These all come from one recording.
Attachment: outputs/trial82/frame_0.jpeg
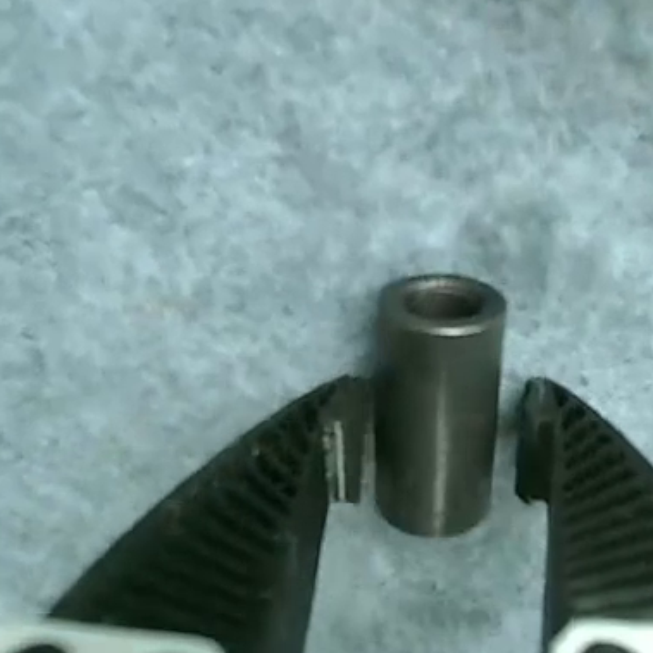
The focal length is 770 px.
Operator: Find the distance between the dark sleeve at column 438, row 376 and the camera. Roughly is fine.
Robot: roughly 10 centimetres
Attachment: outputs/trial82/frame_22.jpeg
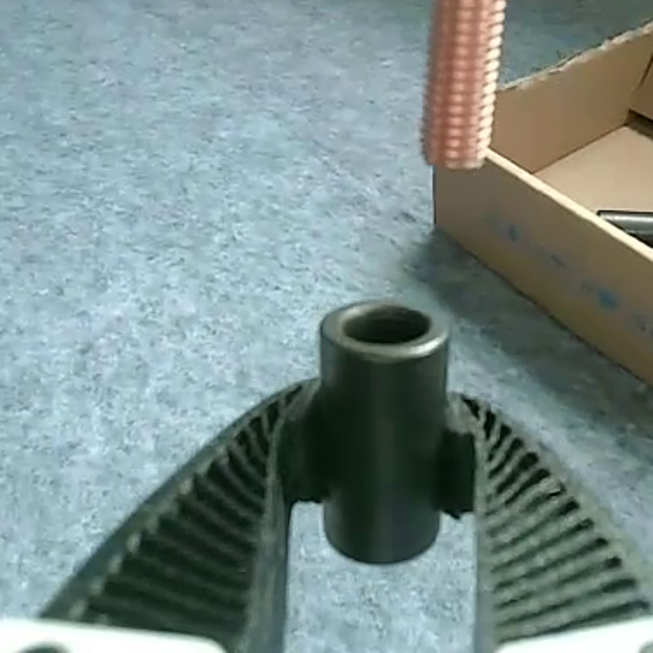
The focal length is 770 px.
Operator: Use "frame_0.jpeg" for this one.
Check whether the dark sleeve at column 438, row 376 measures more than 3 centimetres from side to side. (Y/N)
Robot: N
